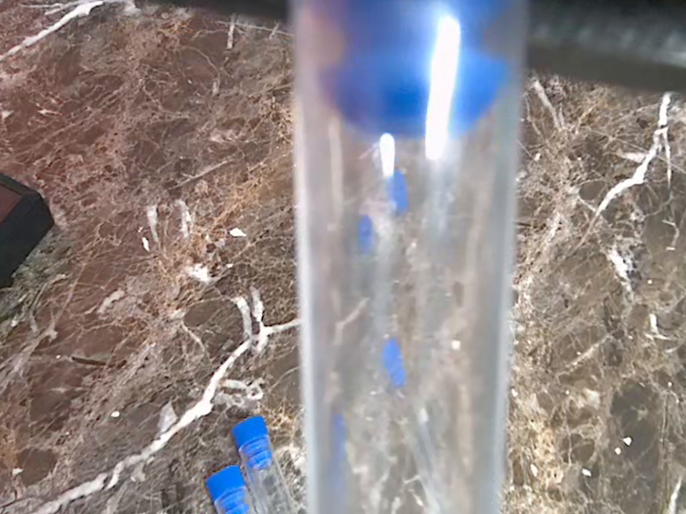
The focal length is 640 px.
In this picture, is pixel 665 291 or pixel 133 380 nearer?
pixel 133 380

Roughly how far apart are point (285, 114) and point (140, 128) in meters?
0.09

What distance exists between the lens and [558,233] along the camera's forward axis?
1.255 ft

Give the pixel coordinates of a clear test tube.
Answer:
(400, 341)

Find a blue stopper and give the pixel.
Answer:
(410, 64)

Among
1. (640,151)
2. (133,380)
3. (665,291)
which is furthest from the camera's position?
(640,151)

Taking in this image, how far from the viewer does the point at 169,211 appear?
14.72 inches

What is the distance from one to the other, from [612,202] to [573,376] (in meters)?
0.12

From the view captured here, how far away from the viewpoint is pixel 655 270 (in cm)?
37.4

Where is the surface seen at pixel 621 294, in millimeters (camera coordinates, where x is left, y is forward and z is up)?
(-164, 365, -20)

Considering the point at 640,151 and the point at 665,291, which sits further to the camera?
the point at 640,151

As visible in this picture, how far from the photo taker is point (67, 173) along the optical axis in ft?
1.25

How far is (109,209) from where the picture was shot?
0.37 m

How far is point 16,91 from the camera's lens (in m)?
0.41

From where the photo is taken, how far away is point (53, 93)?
410 millimetres

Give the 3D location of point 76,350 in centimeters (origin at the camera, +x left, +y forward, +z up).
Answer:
(13.3, 33.2, -4.4)

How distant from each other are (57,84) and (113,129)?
0.05 m

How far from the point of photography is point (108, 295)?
347 millimetres

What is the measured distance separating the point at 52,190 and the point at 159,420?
0.479 ft
